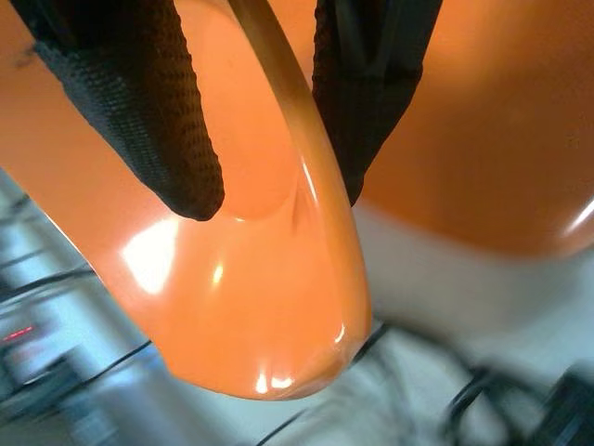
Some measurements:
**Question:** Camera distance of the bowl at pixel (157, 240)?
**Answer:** 193 millimeters

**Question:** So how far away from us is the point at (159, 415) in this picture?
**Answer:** 402 millimeters

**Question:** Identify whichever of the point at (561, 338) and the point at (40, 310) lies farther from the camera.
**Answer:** The point at (40, 310)

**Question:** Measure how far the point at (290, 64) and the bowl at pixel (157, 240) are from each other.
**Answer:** 157 millimeters

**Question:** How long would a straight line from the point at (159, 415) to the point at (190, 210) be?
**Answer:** 400 millimeters

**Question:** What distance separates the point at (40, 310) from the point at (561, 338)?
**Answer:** 525 millimeters

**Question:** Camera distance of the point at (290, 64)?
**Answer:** 57 millimeters

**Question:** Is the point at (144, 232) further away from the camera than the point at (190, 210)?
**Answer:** Yes

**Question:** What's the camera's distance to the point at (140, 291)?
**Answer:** 191 millimeters

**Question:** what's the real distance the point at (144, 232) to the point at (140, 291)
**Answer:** 30 millimeters

